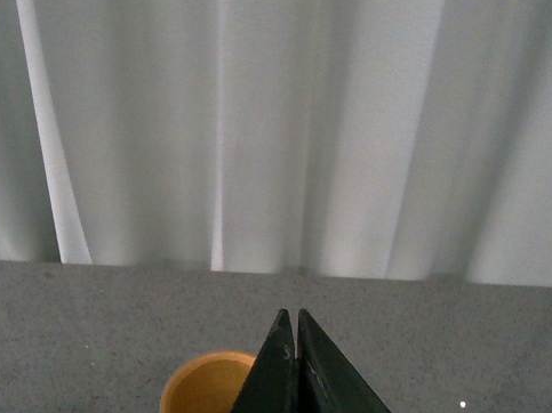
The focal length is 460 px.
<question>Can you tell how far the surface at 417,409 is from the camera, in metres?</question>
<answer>0.432 m.</answer>
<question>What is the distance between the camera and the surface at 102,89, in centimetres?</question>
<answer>46.4 cm.</answer>
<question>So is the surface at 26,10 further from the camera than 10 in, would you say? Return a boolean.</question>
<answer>True</answer>
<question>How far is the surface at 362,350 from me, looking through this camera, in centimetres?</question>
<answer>49.1 cm.</answer>
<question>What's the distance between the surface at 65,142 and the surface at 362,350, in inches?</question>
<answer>15.4 in.</answer>
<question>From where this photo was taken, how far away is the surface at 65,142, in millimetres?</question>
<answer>478 mm.</answer>
